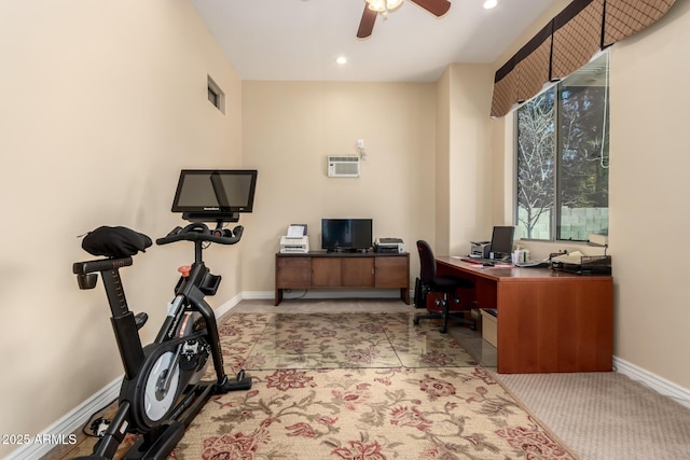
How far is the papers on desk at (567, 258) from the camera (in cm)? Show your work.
Edge pixels: (551, 258), (581, 260)
True size ≈ 25.2 cm
Apparent size = √((581 - 551)² + (260 - 258)²) = 30 px
Focal length ≈ 300 px
Depth = focal length × true size / apparent size = 300 × 25.2 / 30 = 252.0 cm
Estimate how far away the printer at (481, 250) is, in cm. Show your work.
Edge pixels: (470, 250), (490, 250)
True size ≈ 25.0 cm
Apparent size = 490 - 470 = 20 px
Depth = focal length × true size / apparent size = 300 × 25.0 / 20 = 375.0 cm
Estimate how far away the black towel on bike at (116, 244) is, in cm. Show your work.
Edge pixels: (81, 242), (152, 242)
True size ≈ 29.1 cm
Apparent size = 152 - 81 = 71 px
Depth = focal length × true size / apparent size = 300 × 29.1 / 71 = 123.0 cm
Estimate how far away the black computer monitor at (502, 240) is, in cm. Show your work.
Edge pixels: (501, 225), (501, 258)
True size ≈ 36.0 cm
Apparent size = 258 - 225 = 33 px
Depth = focal length × true size / apparent size = 300 × 36.0 / 33 = 327.3 cm
